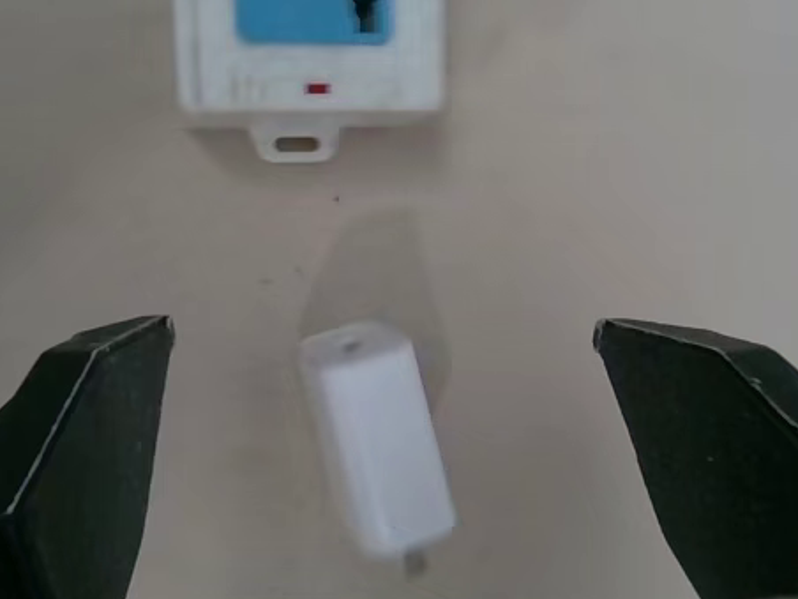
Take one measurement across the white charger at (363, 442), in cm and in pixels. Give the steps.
True size ≈ 2.8 cm
Edges: (324, 453), (433, 425)
Size in the image = √((433 − 324)² + (453 − 425)²) = 113 px
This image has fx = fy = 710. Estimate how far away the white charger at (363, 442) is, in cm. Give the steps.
Distance from the camera = focal length × true size / size in the image = 710 × 2.8 / 113 = 17.6 cm
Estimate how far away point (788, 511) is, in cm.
6.6
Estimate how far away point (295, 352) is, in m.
0.194
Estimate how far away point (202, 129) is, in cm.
18.0
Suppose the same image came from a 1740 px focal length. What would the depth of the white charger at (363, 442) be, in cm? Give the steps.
Distance from the camera = focal length × true size / size in the image = 1740 × 2.8 / 113 = 43.1 cm
